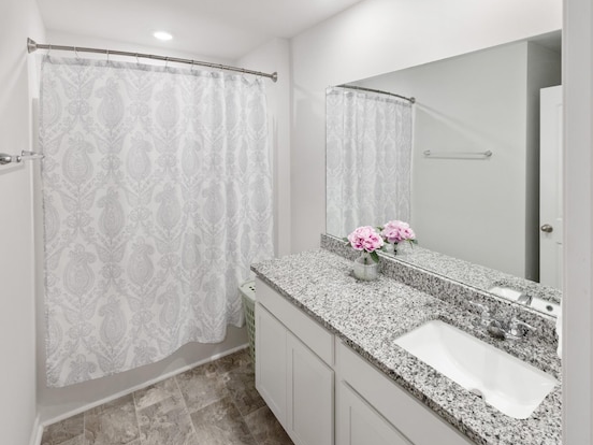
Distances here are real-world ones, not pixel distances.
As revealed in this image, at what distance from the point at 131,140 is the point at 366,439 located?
197 centimetres

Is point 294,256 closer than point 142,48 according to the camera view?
Yes

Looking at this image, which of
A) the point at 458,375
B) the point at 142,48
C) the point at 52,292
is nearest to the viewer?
the point at 458,375

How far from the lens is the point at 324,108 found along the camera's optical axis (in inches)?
88.3

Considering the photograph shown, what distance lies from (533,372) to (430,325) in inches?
14.4

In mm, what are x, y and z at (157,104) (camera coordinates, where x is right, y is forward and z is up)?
(-858, 2159, 728)

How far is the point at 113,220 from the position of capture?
2.07 meters

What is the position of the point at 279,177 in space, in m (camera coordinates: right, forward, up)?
(-0.13, 2.68, 0.35)

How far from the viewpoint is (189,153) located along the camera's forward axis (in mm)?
2281

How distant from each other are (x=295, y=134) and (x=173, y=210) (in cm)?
103

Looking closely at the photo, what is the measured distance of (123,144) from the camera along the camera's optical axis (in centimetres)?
207

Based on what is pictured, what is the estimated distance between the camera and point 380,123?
187 centimetres

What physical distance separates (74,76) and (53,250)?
0.96 m

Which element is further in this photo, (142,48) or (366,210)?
(142,48)

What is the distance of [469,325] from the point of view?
129 centimetres

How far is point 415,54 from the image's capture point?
164 cm

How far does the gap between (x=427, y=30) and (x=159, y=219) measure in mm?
1827

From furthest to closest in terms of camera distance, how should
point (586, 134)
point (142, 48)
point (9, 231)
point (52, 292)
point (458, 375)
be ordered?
point (142, 48) > point (52, 292) > point (9, 231) > point (458, 375) > point (586, 134)

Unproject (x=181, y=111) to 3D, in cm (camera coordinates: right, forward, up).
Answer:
(-74, 222, 71)

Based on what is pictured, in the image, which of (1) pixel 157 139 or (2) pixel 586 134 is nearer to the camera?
(2) pixel 586 134

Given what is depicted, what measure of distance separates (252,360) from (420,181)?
167 centimetres

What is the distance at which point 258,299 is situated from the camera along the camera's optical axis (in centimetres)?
198

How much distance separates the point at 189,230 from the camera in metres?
2.31
